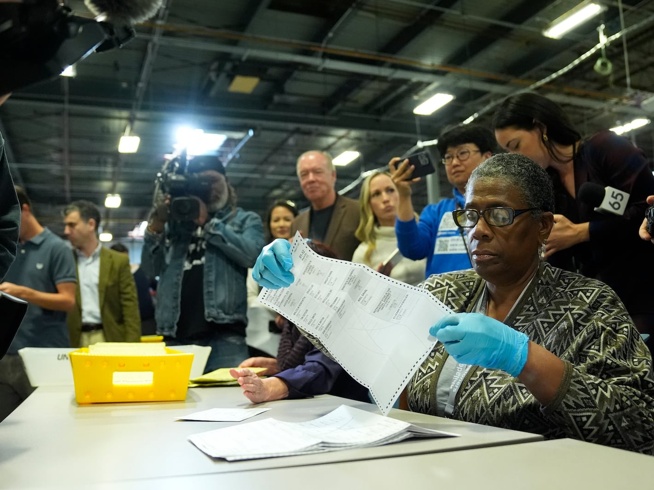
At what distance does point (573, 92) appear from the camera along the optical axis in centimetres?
775

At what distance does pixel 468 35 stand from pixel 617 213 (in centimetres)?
553

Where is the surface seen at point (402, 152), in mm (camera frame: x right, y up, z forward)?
(1336, 1636, 10179)

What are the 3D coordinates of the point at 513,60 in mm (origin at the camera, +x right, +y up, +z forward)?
(2317, 2294, 7180)

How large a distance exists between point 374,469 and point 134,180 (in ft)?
38.0

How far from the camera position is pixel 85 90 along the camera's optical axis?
719 centimetres

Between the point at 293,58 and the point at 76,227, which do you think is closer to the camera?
the point at 76,227

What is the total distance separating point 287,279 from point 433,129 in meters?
8.18

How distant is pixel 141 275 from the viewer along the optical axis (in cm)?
462

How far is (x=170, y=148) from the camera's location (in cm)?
972

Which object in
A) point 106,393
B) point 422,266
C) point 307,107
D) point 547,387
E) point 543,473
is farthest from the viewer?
point 307,107

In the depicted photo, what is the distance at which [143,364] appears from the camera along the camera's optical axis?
57.0 inches

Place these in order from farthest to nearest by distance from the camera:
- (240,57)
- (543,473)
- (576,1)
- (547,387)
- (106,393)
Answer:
(240,57), (576,1), (106,393), (547,387), (543,473)

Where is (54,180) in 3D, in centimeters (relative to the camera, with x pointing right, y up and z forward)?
(-535, 126, 1131)

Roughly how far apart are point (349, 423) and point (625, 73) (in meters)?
8.02

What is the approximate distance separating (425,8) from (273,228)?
3.78 metres

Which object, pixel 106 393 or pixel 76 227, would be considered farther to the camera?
pixel 76 227

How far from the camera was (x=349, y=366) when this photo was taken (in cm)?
109

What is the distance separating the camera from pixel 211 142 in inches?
351

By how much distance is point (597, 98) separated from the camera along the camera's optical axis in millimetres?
7945

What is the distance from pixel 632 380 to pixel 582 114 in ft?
27.4

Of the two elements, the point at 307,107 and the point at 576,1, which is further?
the point at 307,107

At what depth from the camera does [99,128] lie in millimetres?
8834
